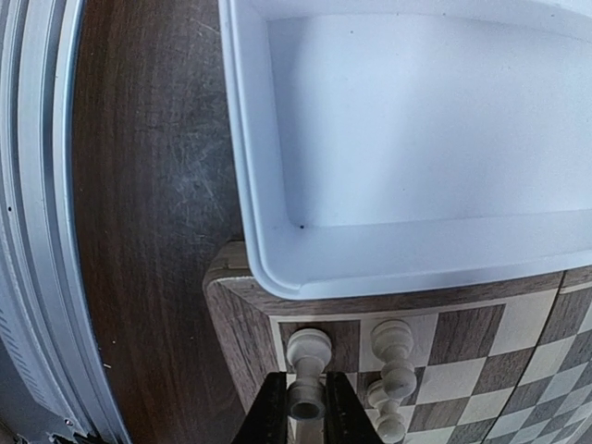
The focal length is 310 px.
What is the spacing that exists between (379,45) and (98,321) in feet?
0.656

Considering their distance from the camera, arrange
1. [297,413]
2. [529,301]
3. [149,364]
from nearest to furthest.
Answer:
[297,413] → [529,301] → [149,364]

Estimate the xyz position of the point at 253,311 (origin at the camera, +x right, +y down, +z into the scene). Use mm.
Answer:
(-17, 33, 110)

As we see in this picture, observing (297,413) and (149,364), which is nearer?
(297,413)

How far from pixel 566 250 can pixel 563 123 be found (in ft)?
0.177

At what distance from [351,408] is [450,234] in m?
0.066

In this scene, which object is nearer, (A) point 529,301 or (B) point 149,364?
(A) point 529,301

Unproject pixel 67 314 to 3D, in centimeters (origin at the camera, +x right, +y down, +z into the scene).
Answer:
(-14.9, 6.0, 15.6)

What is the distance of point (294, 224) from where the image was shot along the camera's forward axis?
4.59 inches

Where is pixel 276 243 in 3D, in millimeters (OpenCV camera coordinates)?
(-7, 7, 93)

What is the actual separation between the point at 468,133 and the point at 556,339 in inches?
4.36

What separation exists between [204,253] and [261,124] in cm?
7.0

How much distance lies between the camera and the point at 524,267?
0.079 metres

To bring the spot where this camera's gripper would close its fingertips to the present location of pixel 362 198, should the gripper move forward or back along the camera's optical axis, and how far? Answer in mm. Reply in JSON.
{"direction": "forward", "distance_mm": 19}

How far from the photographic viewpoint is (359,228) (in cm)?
11.2

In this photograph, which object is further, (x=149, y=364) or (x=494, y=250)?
(x=149, y=364)

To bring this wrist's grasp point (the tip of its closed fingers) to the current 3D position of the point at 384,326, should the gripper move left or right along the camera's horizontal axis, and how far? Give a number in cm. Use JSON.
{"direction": "right", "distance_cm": 2.9}

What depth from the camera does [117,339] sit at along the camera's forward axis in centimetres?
15.9

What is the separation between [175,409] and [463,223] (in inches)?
8.48

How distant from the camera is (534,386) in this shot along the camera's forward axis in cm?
12.4

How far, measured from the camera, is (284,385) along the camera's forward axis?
3.34 inches

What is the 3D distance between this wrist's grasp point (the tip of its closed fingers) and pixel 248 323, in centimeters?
3.3

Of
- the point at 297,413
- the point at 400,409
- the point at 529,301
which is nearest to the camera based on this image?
the point at 297,413

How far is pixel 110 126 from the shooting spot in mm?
110

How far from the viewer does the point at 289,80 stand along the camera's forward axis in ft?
0.322

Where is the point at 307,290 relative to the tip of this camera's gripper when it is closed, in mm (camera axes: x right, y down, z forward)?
(0, -35, -7)

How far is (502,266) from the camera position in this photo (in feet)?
0.260
